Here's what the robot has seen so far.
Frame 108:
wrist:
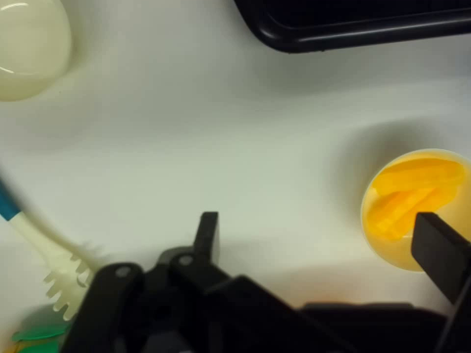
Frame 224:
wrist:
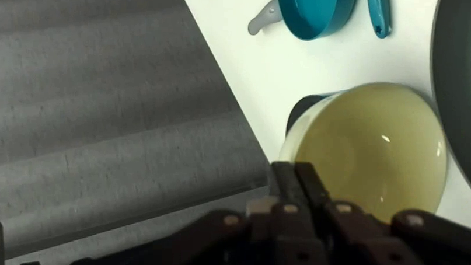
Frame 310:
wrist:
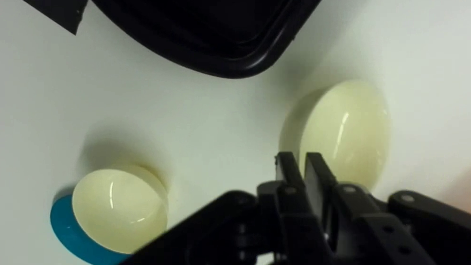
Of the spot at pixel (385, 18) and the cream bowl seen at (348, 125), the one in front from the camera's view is the spot at pixel (385, 18).
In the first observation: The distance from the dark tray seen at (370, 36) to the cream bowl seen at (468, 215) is 13 cm.
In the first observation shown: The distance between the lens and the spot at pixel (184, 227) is 27 cm.
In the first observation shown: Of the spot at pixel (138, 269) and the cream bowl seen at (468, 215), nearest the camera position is the spot at pixel (138, 269).
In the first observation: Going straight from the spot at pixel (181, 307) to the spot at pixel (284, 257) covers 17 cm.
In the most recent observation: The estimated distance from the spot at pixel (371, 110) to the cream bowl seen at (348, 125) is 2 cm.
